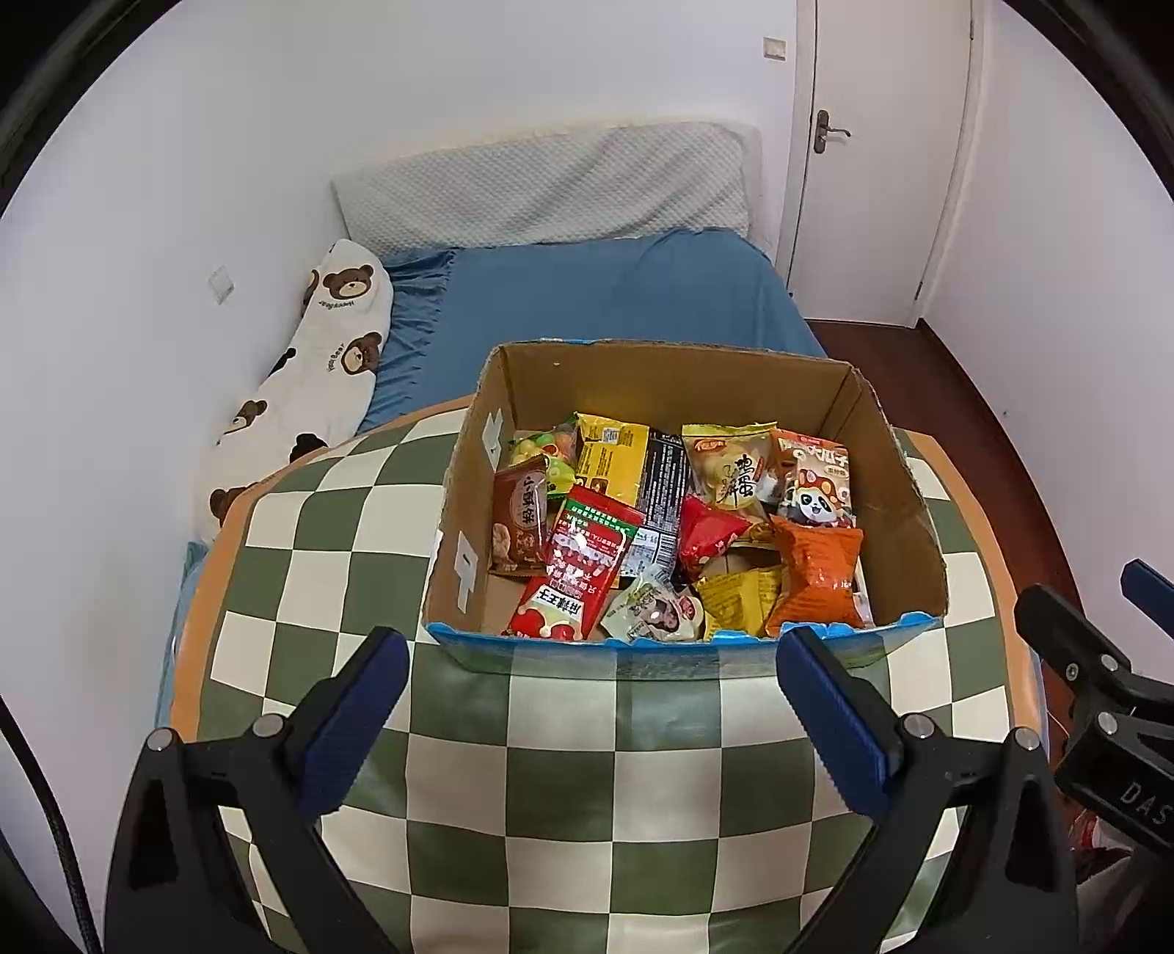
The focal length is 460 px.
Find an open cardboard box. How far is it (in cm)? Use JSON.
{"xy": [899, 507], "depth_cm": 29.3}
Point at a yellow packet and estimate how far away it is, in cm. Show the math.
Location: (613, 456)
Edges: (578, 453), (643, 466)
Size in pixels = √((643 − 578)² + (466 − 453)²) = 66 px
Real size ≈ 5.2 cm
Distance from the camera = focal length × real size ÷ size in pixels = 460 × 5.2 ÷ 66 = 36.2 cm
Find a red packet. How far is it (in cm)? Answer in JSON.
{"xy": [580, 566], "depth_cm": 31.0}
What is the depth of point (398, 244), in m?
1.428
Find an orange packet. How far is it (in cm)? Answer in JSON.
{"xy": [819, 580], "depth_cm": 25.9}
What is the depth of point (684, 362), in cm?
35.4
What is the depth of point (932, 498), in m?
0.393
